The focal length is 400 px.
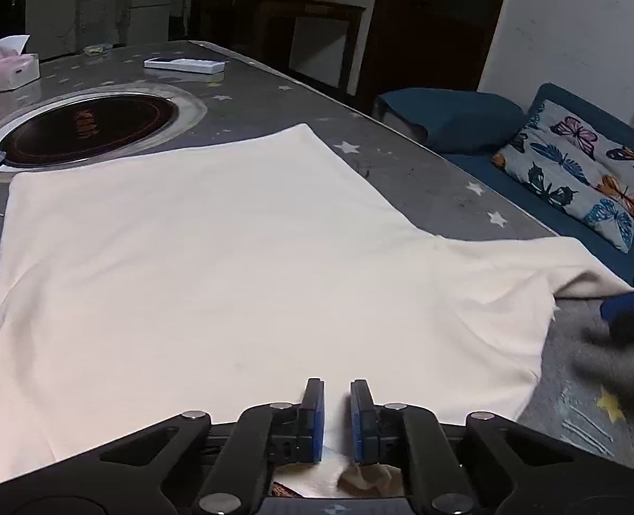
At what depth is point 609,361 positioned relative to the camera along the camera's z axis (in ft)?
0.69

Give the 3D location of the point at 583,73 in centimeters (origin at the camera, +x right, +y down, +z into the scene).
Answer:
(113.5, -83.5, 131.5)

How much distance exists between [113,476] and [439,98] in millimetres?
1369

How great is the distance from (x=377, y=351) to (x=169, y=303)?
105 mm

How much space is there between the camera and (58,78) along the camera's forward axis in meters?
0.58

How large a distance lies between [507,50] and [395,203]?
1.79 m

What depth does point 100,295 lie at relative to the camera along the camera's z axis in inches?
7.35

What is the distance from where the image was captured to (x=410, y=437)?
0.269 feet

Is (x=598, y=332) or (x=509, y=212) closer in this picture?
(x=598, y=332)

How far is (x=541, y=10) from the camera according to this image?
1.35 m

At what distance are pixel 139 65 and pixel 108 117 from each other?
12.71 inches

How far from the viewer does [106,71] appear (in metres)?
0.61

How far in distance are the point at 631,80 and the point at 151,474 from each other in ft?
6.24

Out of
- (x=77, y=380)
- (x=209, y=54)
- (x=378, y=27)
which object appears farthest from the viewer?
(x=378, y=27)

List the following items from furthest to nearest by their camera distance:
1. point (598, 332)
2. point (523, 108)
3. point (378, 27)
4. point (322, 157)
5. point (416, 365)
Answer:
point (378, 27) > point (523, 108) > point (322, 157) > point (598, 332) > point (416, 365)

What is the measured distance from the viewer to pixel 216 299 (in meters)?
0.20

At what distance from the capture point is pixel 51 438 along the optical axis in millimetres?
121

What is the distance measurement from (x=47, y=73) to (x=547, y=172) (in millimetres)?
1490

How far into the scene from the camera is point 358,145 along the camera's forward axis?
412mm

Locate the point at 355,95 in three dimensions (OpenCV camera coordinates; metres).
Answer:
(0.245, -1.083, 2.494)

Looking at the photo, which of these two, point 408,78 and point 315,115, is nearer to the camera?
point 315,115

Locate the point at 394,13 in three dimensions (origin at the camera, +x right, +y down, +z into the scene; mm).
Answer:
(451, -1510, 2089)
